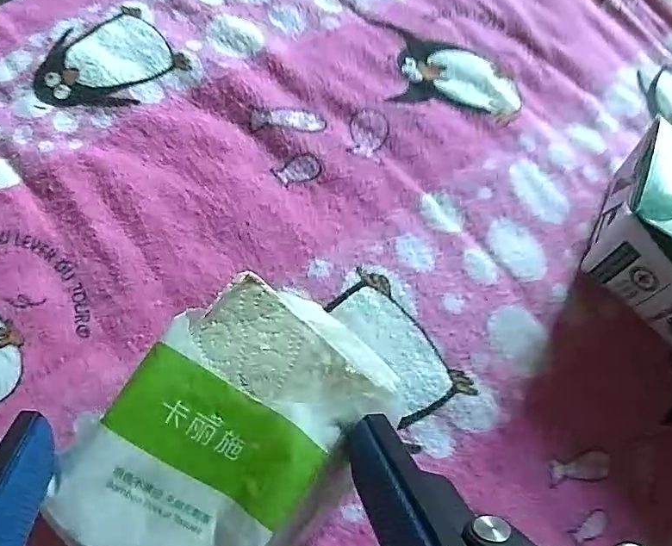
(1) Quick one: depth of the spot at [619, 202]? Answer in millimetres. Return JSON.
Solution: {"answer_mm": 147}
(2) Please compute the straight-line distance between the spot at [426, 156] and the spot at [92, 461]. Answer in millimetres. Return JSON.
Solution: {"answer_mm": 132}
(3) 100 millimetres — is the spot at [426, 156] closer than that to the camera? Return JSON.
Solution: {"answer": false}
